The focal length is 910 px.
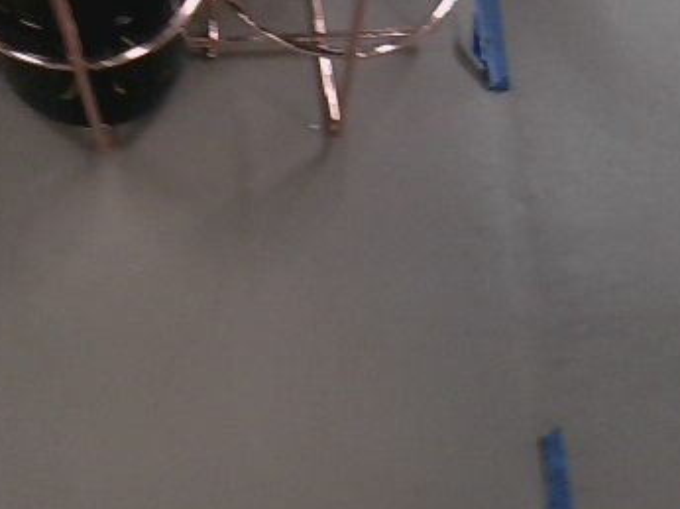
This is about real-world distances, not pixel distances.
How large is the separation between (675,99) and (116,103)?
0.221 metres

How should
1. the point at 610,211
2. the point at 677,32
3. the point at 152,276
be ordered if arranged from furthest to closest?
the point at 677,32
the point at 610,211
the point at 152,276

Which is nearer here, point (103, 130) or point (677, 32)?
point (103, 130)

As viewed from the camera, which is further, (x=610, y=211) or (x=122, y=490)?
(x=610, y=211)

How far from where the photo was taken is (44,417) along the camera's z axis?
0.320m

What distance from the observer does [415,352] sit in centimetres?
33.9

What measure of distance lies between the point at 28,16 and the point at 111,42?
29 mm

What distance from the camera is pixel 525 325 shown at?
1.133ft

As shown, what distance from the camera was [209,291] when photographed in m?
0.341

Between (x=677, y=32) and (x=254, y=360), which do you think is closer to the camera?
(x=254, y=360)

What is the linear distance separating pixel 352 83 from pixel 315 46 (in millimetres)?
25

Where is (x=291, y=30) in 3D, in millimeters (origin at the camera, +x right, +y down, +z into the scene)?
(-20, -92, 381)

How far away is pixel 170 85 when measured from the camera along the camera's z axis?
36.1 centimetres

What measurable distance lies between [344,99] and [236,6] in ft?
0.193

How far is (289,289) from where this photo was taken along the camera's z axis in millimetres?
343

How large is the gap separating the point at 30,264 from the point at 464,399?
0.170m

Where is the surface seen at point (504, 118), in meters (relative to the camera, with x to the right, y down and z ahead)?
(0.065, -0.054, 0.374)

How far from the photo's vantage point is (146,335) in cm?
33.4

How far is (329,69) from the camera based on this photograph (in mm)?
375

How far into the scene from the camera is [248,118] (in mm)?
366

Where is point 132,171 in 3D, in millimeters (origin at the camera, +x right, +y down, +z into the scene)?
(-81, -32, 355)

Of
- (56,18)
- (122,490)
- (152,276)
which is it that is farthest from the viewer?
(152,276)

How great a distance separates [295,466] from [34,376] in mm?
101
